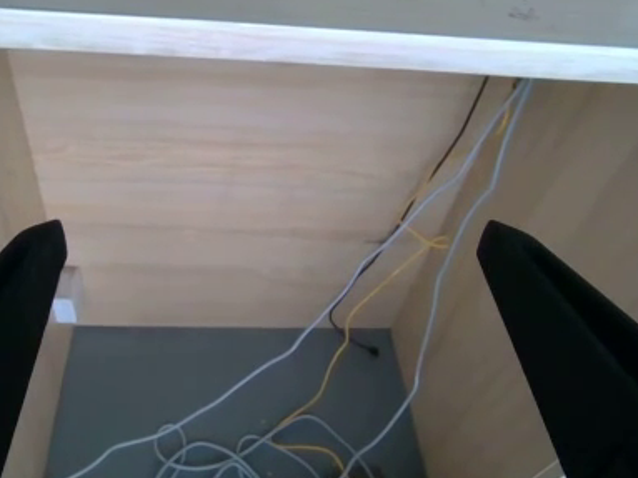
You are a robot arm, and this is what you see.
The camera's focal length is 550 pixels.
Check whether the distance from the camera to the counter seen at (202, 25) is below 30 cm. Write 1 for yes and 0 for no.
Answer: 1
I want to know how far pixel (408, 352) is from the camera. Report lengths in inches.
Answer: 50.8 in
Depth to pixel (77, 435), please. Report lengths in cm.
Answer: 107.6 cm
